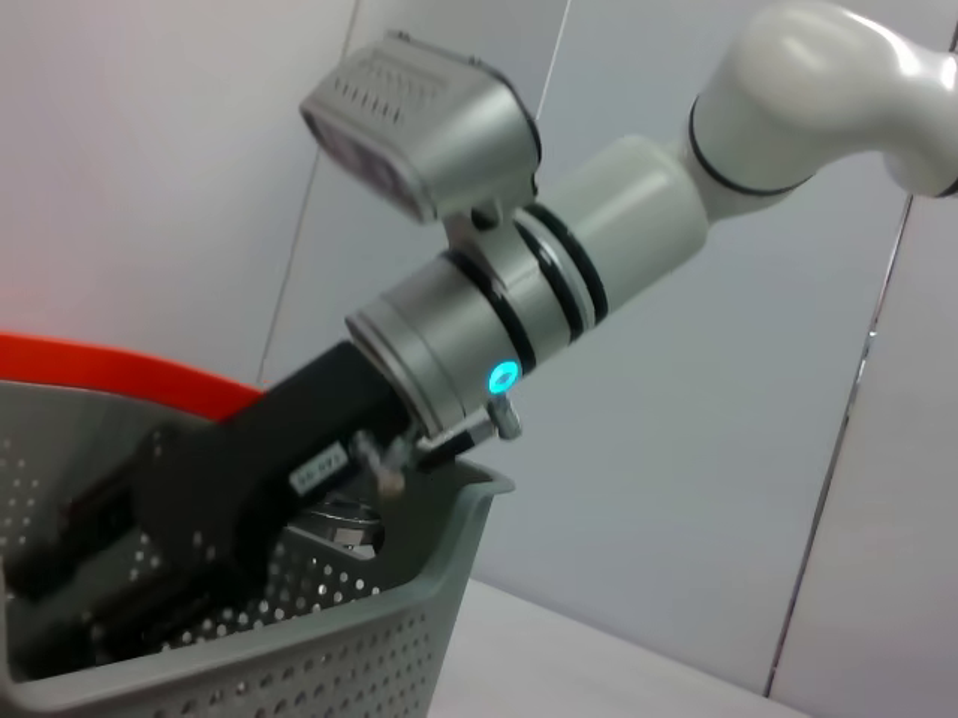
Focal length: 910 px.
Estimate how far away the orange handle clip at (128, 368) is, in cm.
49.8
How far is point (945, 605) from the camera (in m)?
0.836
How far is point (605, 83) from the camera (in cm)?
100.7
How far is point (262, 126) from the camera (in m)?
0.612
